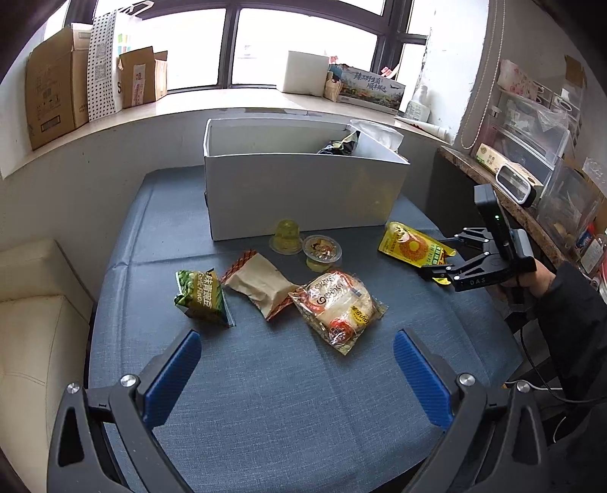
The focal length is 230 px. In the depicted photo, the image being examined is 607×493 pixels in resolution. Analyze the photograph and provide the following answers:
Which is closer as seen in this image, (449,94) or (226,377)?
(226,377)

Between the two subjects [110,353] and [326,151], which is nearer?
[110,353]

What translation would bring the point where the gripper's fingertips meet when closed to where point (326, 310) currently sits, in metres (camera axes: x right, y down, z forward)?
(0.026, 0.012, 0.095)

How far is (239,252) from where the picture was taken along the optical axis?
11.54 inches

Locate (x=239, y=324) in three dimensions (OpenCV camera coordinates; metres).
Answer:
(-0.061, 0.062, 0.225)

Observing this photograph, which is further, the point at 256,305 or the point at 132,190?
the point at 132,190

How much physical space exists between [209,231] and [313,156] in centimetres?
17.5

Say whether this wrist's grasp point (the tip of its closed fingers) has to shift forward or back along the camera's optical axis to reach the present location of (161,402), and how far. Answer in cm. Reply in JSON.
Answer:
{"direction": "back", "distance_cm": 6.7}

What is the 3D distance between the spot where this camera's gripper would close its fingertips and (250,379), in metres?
0.101

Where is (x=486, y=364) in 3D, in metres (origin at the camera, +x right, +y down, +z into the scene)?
(0.254, 0.137, 0.217)

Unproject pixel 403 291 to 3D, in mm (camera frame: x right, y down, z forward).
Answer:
(139, 38, 288)

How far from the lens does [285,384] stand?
0.625 ft

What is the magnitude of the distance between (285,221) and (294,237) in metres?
0.024

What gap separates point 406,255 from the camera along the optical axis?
1.076 ft

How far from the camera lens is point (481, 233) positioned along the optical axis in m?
0.283

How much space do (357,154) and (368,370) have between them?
38.8cm

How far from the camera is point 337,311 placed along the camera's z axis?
227 millimetres

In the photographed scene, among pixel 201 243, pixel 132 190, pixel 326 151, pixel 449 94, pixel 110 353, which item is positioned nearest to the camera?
pixel 110 353

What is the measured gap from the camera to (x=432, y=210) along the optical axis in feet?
2.745

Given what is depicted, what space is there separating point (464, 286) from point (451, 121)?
714mm

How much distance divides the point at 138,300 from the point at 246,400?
16.4cm

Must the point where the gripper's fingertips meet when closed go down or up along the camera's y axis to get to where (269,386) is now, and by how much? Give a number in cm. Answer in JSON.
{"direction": "down", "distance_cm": 7.6}

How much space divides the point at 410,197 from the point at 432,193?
122 mm

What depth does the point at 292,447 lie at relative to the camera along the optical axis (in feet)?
0.491

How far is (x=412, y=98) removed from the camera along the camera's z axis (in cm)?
67.1

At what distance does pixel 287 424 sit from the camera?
16.4cm

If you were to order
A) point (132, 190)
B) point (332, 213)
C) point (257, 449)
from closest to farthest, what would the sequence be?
point (257, 449), point (332, 213), point (132, 190)
